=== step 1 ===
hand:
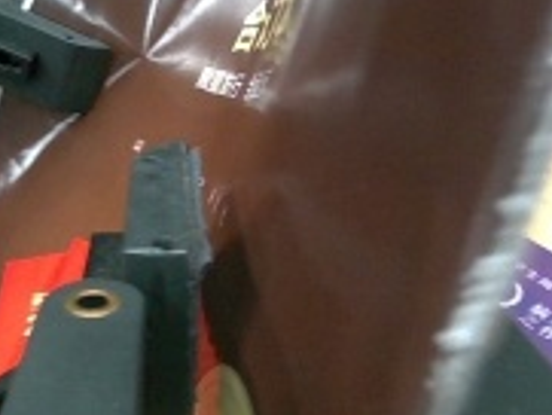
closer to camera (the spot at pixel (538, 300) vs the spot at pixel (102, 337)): The spot at pixel (102, 337).
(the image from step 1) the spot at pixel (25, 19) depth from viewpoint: 0.19 meters.
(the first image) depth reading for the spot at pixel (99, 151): 0.19 meters.
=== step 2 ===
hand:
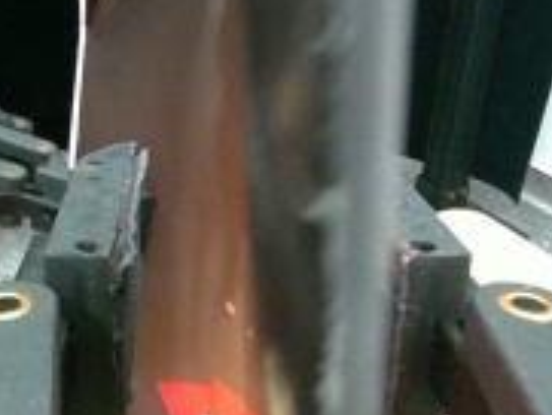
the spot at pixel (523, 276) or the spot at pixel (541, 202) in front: The spot at pixel (523, 276).
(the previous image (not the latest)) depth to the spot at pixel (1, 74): 0.19 meters.
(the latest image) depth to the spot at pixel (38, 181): 0.22 meters.
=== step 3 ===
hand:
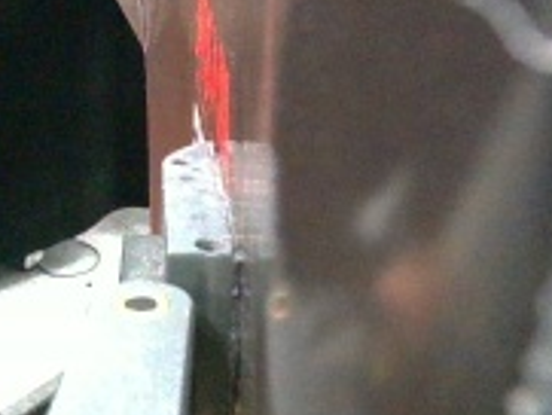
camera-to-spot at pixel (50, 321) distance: 1.49 meters.
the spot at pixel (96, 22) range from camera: 1.45 meters.
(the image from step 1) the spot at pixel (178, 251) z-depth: 0.08 meters.
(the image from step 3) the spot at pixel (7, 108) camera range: 1.38 meters.
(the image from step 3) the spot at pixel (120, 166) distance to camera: 1.67 meters.
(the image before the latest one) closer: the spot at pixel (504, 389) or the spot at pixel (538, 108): The spot at pixel (504, 389).
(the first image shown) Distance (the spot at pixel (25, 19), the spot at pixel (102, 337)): 0.15 meters.
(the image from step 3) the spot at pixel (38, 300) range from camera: 1.56 meters.
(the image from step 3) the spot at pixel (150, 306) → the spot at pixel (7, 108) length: 1.44 meters.
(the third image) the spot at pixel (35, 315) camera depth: 1.50 meters.
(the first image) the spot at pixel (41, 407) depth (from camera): 0.06 meters.
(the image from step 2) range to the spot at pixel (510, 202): 1.74 meters.
